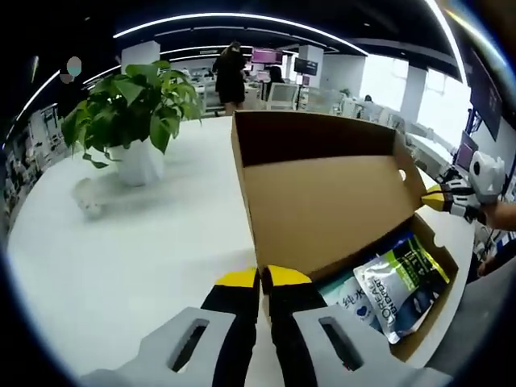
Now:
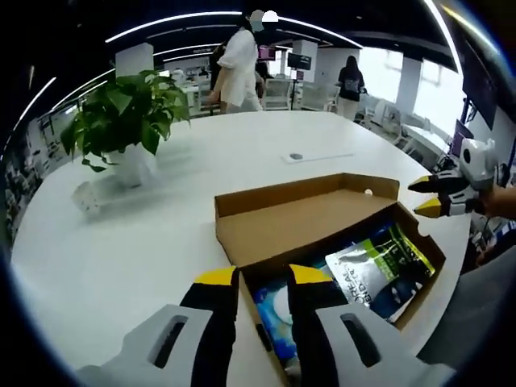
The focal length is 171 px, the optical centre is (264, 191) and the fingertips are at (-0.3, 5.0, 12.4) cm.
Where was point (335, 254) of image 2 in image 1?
[362, 266]
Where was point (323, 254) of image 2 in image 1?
[352, 267]
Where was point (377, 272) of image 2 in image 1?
[401, 283]
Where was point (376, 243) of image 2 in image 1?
[397, 255]
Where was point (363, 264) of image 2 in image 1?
[387, 275]
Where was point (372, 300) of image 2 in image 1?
[397, 311]
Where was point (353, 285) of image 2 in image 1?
[380, 297]
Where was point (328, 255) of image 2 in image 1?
[356, 267]
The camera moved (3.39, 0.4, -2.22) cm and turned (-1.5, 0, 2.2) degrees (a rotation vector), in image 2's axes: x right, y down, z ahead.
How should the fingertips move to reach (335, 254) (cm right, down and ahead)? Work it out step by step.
Match in image 1: (362, 266)
Lens distortion: too large to triangulate
Depth by eye ≈ 20.1 cm
Right of the camera ≈ 9.5 cm
Down from the camera ≈ 8.2 cm
Offset = (right, down, depth) − fingertips = (9.5, 8.2, 20.1) − (-0.3, 5.0, 12.4) = (9.8, 3.2, 7.7) cm
Would the fingertips close on that exact spot? no
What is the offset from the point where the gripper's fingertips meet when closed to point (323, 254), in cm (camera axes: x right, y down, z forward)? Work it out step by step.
Match in image 1: (352, 267)
Lens distortion: too large to triangulate
Depth by eye ≈ 21.1 cm
Right of the camera ≈ 8.1 cm
Down from the camera ≈ 8.5 cm
Offset = (right, down, depth) − fingertips = (8.1, 8.5, 21.1) − (-0.3, 5.0, 12.4) = (8.4, 3.5, 8.7) cm
Would the fingertips close on that exact spot? no
